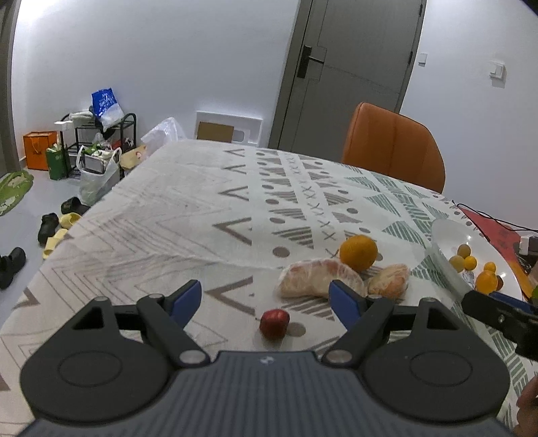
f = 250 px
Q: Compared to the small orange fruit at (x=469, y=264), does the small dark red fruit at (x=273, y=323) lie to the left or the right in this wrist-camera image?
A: left
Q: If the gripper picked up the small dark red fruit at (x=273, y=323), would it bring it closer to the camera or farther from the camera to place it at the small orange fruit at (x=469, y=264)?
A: farther
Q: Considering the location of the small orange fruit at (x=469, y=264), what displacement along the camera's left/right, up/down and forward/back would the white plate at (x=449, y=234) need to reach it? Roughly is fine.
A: 1 cm to the right, 5 cm down and 5 cm back
